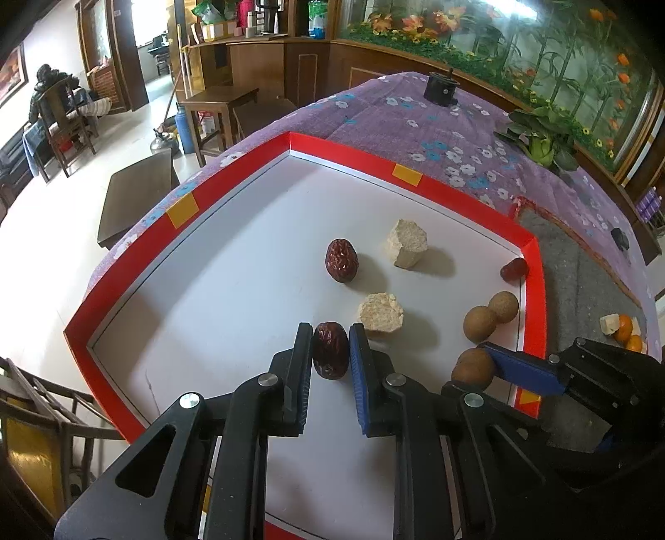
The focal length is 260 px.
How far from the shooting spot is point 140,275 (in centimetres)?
13.8

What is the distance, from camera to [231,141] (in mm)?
1110

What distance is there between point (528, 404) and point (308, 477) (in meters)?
0.124

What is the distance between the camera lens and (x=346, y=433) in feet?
0.346

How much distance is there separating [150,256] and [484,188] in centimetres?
33.3

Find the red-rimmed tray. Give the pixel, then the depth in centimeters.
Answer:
(345, 152), 21.4 centimeters

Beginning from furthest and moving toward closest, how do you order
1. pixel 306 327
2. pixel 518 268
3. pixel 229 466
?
pixel 518 268
pixel 306 327
pixel 229 466

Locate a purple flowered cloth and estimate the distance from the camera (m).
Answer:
[416,125], 0.317 m

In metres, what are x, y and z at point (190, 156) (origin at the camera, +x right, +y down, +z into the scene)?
(-0.926, -0.769, 1.407)

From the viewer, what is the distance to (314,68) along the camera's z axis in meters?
1.074

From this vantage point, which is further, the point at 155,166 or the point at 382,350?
the point at 155,166

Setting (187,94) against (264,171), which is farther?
(187,94)

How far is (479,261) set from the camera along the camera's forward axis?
0.584 feet

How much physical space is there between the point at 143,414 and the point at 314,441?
9.4 centimetres

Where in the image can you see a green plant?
(540, 139)

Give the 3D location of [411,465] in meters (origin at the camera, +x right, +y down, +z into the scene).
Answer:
(0.019, 0.045, 0.044)

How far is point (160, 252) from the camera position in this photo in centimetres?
14.9

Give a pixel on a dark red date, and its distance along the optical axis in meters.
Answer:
(331,351), 0.111 meters

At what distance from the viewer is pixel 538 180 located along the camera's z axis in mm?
297

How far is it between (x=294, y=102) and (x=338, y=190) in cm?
138.9

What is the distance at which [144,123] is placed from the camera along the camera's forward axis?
5.714ft
